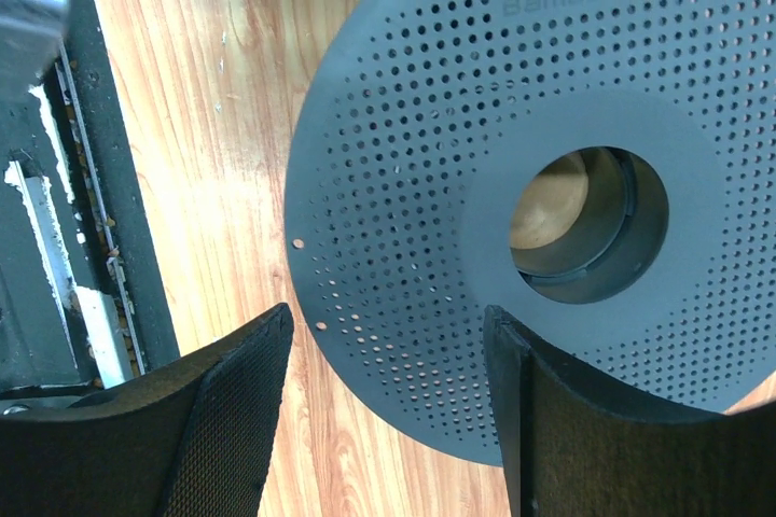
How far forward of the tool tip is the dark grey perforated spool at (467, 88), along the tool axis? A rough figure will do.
4 cm

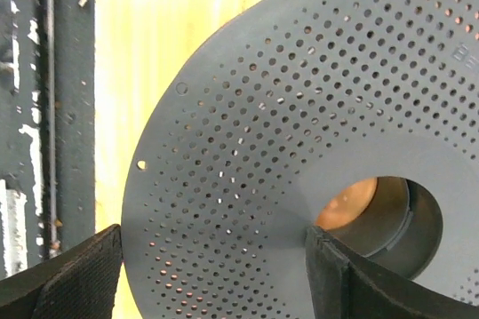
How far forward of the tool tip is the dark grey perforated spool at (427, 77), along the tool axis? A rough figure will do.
3 cm

